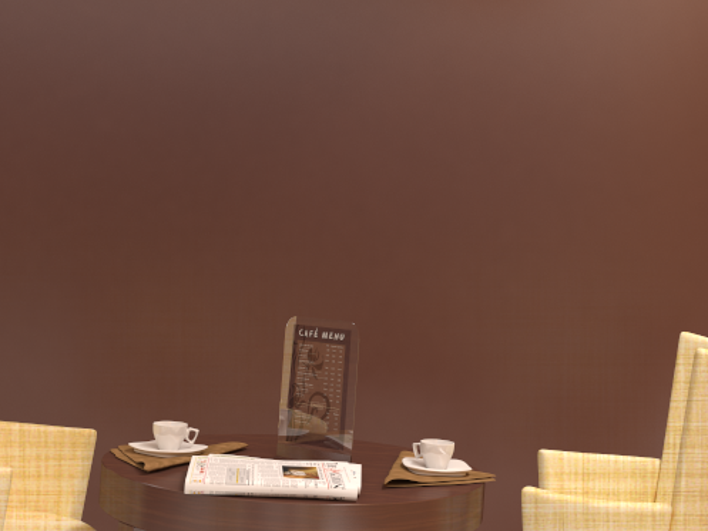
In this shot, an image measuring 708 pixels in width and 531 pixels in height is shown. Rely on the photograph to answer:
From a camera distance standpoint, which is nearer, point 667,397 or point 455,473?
point 455,473

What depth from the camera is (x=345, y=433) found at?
115 inches

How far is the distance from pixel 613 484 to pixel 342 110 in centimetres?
167

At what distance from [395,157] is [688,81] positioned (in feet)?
3.38

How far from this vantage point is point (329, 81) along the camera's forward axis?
172 inches

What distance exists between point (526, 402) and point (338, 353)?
1525 millimetres

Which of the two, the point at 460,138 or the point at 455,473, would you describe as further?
the point at 460,138

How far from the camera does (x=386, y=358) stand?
14.3ft

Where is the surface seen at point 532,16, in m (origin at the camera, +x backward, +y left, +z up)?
(-4.29, -0.61, 0.86)

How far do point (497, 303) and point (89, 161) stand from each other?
4.90 ft

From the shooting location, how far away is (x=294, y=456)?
2.99 meters

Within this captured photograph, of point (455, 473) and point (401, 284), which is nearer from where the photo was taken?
point (455, 473)

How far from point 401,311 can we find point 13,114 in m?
1.50

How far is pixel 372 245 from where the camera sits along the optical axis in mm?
4358

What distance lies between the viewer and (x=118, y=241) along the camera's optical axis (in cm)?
441

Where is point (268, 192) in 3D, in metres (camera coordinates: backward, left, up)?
(-4.38, 0.29, 0.25)

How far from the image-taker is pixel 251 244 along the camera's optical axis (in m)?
4.39

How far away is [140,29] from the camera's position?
440 centimetres

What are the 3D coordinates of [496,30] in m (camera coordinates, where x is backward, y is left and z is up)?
(-4.30, -0.49, 0.81)

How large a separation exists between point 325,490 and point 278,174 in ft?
6.63

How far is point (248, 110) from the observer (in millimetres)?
4386
